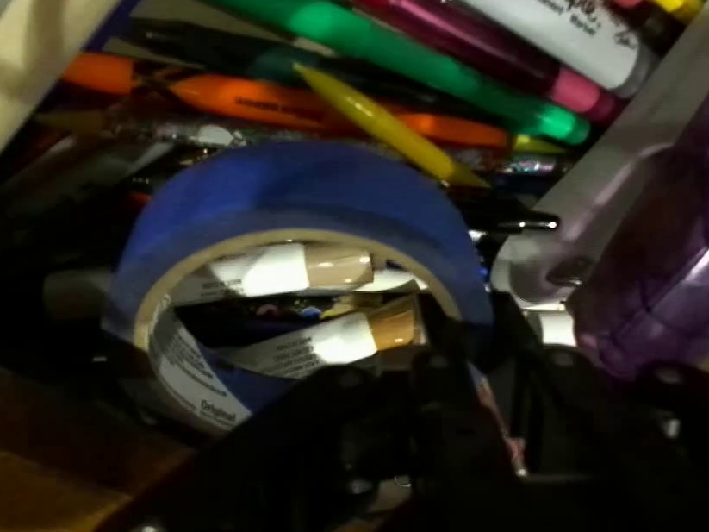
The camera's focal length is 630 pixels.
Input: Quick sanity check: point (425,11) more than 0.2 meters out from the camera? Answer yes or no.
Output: no
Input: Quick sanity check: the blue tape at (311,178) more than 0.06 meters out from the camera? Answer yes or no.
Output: yes
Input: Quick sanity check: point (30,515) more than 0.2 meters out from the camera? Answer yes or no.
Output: no
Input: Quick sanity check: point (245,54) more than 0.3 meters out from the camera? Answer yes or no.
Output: no
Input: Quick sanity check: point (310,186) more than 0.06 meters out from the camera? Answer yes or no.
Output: yes
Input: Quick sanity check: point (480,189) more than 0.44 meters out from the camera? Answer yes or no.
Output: no
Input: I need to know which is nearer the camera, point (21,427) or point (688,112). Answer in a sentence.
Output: Of the two, point (21,427) and point (688,112), the one nearest the camera is point (21,427).
